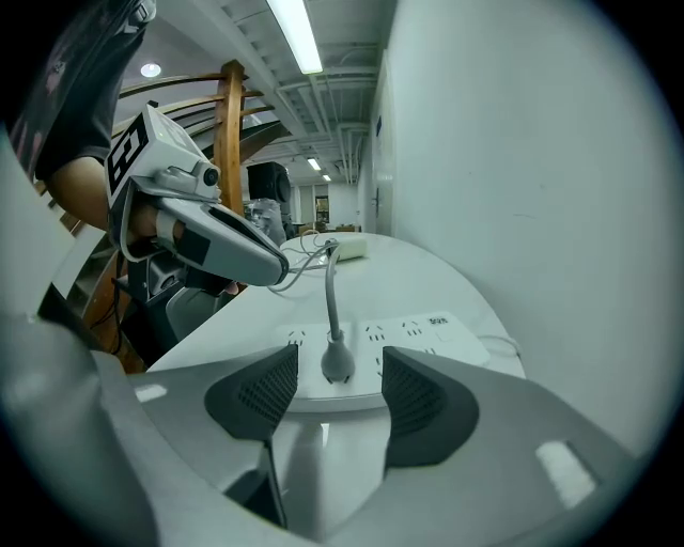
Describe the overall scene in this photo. A gripper's two jaws reach over a white table where a grey plug sits in a white power strip. On the left, someone's arm holds another gripper-like device with a black-and-white marker on it. Behind are a wooden post, a white wall and a ceiling with bright lights.
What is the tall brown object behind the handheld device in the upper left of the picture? A wooden post
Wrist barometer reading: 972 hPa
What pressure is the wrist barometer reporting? 972 hPa
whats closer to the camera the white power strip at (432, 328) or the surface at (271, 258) the surface at (271, 258)
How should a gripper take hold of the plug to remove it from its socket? Grip the plug firmly by its body and pull it straight out, rather than tugging on the cord.
